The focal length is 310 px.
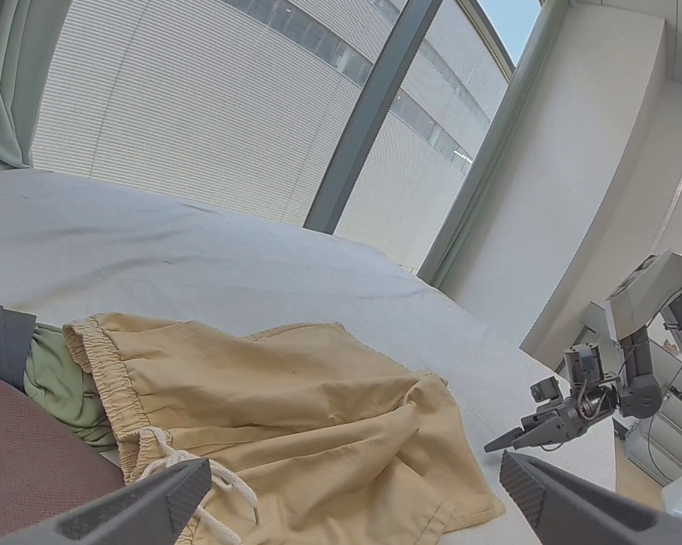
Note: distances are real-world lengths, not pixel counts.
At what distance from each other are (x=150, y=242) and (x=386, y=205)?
4.660 feet

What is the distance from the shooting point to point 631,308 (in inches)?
13.91

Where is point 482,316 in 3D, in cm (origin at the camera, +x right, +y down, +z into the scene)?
(97.7, 28.8, 202.1)

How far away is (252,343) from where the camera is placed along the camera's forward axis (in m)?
0.368

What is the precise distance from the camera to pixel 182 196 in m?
1.157

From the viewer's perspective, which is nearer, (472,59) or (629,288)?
(629,288)

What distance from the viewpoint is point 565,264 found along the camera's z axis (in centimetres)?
170.9

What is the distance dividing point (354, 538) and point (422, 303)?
92.0cm

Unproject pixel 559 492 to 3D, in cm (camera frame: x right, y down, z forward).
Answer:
(5.4, 5.3, 5.5)

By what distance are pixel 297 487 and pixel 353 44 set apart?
1.629 m

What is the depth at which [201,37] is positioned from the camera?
91.6 centimetres

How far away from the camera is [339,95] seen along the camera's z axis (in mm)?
1387

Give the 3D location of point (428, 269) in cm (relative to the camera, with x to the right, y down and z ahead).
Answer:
(60.3, -2.7, 211.1)

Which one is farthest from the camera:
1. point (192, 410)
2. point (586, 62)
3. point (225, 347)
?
point (586, 62)

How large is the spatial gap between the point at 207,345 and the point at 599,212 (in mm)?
2262

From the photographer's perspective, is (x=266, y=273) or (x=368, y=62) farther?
(x=368, y=62)

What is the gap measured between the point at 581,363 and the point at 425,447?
272 mm

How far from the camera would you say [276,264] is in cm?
81.8

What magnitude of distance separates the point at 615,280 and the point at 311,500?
104.39 inches

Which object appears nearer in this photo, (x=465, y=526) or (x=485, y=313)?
(x=465, y=526)

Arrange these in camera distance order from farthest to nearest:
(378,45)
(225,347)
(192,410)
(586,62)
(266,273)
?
(586,62)
(378,45)
(266,273)
(225,347)
(192,410)

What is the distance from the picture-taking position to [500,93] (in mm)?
1978

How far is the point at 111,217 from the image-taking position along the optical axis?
0.618 metres
